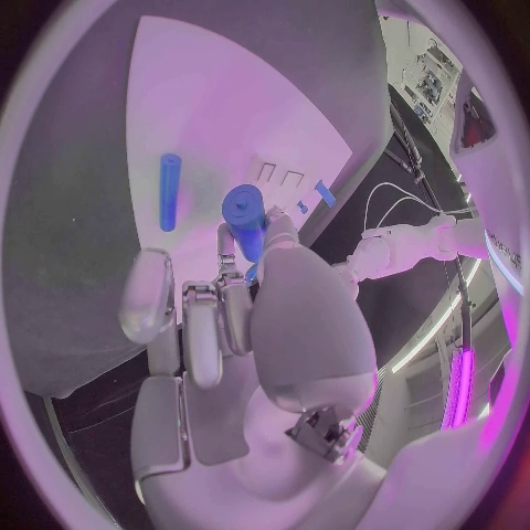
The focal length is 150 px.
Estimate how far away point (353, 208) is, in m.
0.64
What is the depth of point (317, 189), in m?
0.26
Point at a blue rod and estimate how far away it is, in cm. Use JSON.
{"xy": [169, 191], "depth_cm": 8.6}
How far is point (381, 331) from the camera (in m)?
0.82
